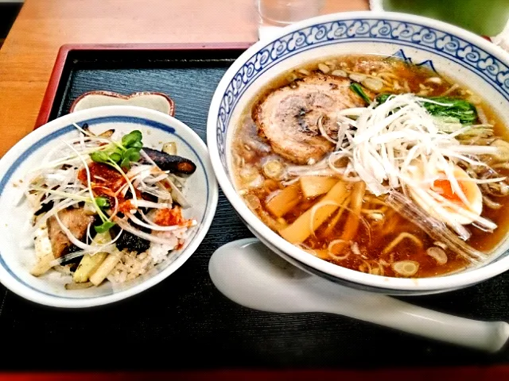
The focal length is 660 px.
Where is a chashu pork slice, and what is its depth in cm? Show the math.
Location: (303, 116)
Edge pixels: (268, 141), (351, 82)
Size in pixels = √((351 − 268)² + (141 − 82)²) = 102 px
True size ≈ 6.3 cm
Distance = focal length × true size ÷ size in pixels = 660 × 6.3 ÷ 102 = 40.8 cm
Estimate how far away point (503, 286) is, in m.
0.391
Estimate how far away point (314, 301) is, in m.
0.376
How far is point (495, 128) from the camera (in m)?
0.414
